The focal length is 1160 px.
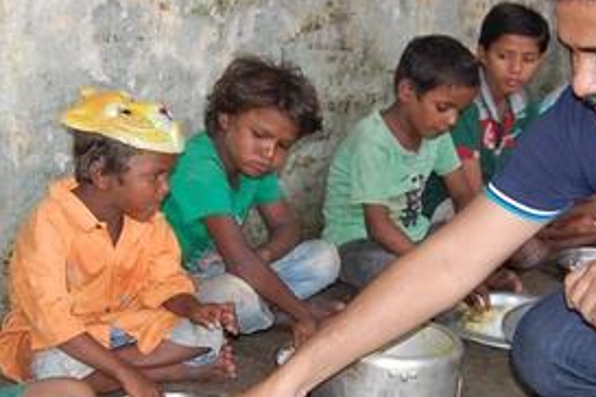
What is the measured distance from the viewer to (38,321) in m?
2.97

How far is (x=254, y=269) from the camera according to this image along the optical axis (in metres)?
3.53

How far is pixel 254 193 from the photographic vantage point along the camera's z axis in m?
3.85

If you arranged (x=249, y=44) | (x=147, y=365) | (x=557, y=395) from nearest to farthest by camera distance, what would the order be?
(x=557, y=395) < (x=147, y=365) < (x=249, y=44)

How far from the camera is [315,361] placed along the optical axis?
230 cm

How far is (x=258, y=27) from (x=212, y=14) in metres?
0.26

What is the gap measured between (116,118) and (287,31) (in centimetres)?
144

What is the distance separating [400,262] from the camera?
7.95ft

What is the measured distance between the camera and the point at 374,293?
7.83 feet

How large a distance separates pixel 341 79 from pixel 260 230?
0.71m

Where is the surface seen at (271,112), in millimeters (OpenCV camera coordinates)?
(-79, -259, 3516)

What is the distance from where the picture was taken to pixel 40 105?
3.46 m

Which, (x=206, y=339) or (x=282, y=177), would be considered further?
(x=282, y=177)

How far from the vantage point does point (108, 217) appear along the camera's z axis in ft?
10.2

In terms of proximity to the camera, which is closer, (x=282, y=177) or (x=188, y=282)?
(x=188, y=282)

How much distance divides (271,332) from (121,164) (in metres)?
1.08

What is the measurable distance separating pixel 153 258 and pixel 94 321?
0.80 ft

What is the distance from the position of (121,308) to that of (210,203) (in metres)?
0.45

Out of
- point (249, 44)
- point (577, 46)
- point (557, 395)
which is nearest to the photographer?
point (577, 46)

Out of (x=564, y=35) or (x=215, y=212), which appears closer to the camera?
(x=564, y=35)

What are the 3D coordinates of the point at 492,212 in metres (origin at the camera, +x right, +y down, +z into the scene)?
(0.41, 0.03, 2.47)

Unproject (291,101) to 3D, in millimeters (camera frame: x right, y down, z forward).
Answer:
(-20, -292, 3522)

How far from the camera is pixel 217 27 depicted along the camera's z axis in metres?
4.00
